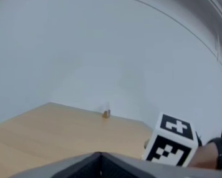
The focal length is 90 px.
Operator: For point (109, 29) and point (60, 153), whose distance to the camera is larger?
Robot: point (109, 29)
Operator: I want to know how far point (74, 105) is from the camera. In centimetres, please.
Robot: 79
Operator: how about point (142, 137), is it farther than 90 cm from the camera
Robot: no
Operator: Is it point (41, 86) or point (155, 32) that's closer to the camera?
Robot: point (41, 86)
